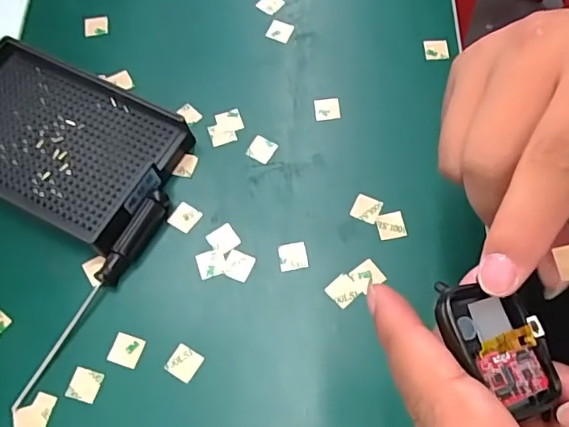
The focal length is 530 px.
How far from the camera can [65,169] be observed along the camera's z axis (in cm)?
31.8

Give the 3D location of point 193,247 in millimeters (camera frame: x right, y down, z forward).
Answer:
(-51, 20, 304)

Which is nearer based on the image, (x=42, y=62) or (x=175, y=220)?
(x=175, y=220)

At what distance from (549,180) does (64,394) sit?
251 millimetres

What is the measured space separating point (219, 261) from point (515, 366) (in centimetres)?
17.9

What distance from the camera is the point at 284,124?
0.33 m

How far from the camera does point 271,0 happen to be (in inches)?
14.79

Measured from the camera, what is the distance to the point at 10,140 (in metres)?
0.33

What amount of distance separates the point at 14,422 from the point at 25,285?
73 millimetres

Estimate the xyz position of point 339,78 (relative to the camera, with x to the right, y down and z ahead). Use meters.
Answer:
(0.037, -0.088, 0.348)

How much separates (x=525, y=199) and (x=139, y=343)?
8.29 inches

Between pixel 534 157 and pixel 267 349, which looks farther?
pixel 267 349

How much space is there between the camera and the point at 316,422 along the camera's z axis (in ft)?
0.85

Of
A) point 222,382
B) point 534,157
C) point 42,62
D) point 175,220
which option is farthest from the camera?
point 42,62

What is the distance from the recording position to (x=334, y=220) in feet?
1.00

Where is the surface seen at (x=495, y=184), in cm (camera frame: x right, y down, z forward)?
(7.3, -1.0, 17.8)

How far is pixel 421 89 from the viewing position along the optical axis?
13.28 inches

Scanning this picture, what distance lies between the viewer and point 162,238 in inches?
12.16

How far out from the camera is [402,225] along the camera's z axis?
0.30 m

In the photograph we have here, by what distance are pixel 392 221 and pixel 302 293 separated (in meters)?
0.07

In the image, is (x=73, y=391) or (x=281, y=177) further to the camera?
(x=281, y=177)

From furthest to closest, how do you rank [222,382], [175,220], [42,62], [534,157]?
1. [42,62]
2. [175,220]
3. [222,382]
4. [534,157]

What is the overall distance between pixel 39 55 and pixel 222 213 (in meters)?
0.16
